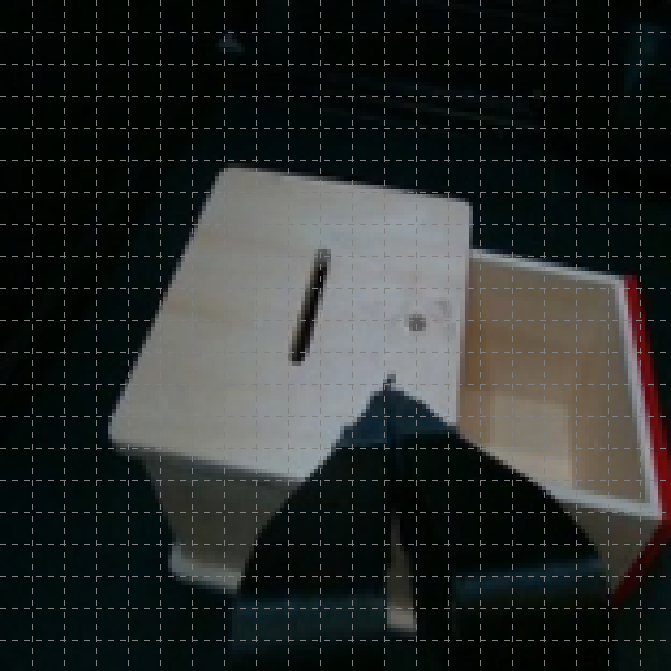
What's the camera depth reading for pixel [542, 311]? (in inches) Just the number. 13.2
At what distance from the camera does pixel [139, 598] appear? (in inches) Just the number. 13.4
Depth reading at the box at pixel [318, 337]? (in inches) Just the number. 11.3
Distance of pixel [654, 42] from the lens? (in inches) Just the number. 17.4
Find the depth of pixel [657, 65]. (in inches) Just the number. 17.7
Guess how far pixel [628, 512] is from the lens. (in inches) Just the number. 9.4
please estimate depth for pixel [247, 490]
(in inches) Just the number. 10.5
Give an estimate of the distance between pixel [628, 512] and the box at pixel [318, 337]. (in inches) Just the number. 6.0
